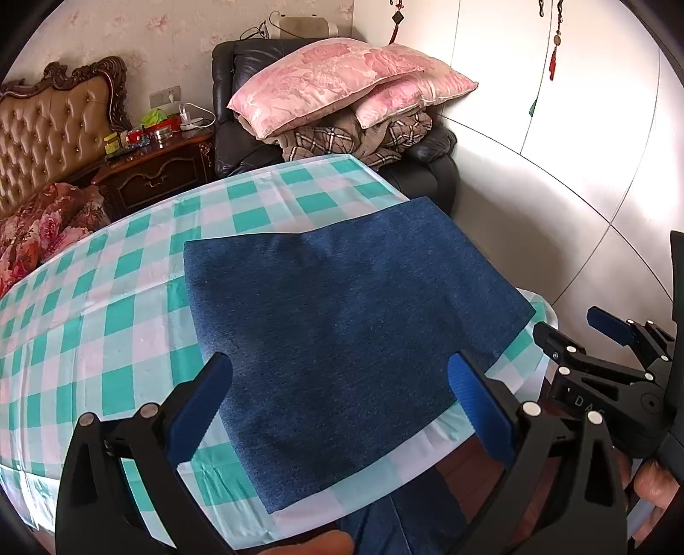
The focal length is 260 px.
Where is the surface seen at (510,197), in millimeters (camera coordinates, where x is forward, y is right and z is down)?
(790, 622, -304)

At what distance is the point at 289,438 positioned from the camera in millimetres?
164

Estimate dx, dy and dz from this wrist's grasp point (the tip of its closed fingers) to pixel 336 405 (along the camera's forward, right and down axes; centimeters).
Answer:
(5.5, -0.4, 6.3)

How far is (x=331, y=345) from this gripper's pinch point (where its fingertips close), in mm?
96

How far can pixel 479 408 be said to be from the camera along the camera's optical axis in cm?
7.6

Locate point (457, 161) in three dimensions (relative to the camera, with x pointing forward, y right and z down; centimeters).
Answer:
(94.7, 48.5, -49.5)

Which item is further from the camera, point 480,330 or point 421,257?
point 421,257

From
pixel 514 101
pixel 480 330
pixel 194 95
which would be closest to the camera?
pixel 480 330

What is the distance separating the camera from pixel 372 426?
17.3 cm

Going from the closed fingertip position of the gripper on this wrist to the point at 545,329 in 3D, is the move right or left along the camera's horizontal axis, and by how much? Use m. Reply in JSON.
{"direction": "right", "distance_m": 0.144}

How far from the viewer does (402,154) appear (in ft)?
2.94

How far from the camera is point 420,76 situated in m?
0.67

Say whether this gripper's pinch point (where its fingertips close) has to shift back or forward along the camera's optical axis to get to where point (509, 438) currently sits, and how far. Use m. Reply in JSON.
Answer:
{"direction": "back", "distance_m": 0.076}

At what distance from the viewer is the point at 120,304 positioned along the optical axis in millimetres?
269

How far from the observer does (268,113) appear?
0.59m

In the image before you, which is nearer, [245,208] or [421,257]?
[421,257]

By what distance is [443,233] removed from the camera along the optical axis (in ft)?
0.99

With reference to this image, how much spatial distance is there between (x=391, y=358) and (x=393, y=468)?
0.10 metres

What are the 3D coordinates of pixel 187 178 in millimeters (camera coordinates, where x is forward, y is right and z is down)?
(918, -656, -431)

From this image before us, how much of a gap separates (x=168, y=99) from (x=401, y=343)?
61.31 inches

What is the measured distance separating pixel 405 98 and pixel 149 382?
952mm

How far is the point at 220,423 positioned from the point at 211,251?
182 millimetres

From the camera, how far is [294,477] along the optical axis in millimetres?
141

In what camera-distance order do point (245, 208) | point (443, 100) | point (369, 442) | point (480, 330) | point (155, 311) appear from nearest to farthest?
point (369, 442) < point (480, 330) < point (155, 311) < point (245, 208) < point (443, 100)

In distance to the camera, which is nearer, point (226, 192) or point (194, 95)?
point (226, 192)

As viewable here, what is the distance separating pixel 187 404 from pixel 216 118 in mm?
1273

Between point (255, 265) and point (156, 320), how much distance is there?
0.15 meters
